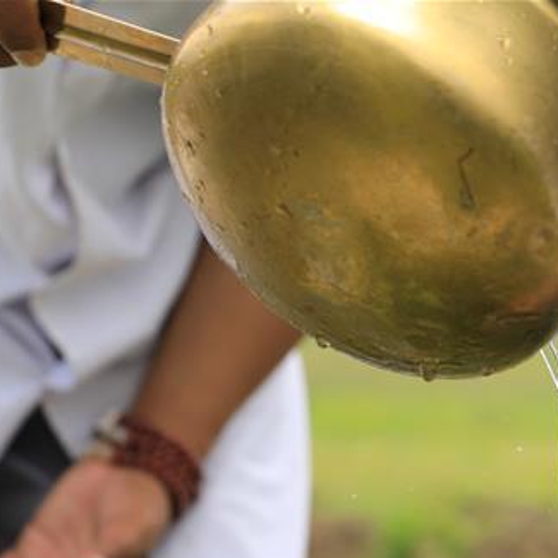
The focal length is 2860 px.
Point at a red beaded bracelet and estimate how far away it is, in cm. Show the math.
Pixel: (151, 457)
Opposite edges: (102, 419), (198, 491)
Apparent span = √((198 − 102)² + (491 − 419)²) = 120 px
Actual span ≈ 7.9 cm
Depth = focal length × actual span / apparent span = 2860 × 7.9 / 120 = 188.3 cm
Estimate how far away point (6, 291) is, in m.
1.864
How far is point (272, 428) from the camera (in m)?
1.981
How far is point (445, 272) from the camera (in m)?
1.299
